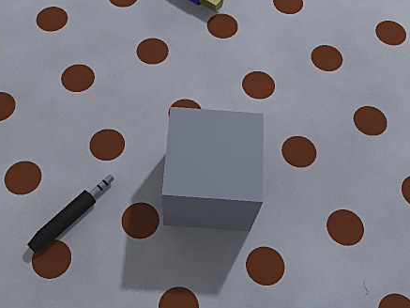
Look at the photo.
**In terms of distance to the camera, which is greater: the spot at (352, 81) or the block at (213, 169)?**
the spot at (352, 81)

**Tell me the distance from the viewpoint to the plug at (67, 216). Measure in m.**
0.243 m

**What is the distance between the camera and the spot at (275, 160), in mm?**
269 mm

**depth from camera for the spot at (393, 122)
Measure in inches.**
11.1 in

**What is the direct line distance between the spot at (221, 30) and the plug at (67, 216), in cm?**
13.6 cm

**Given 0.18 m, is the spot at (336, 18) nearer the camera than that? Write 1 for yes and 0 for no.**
0

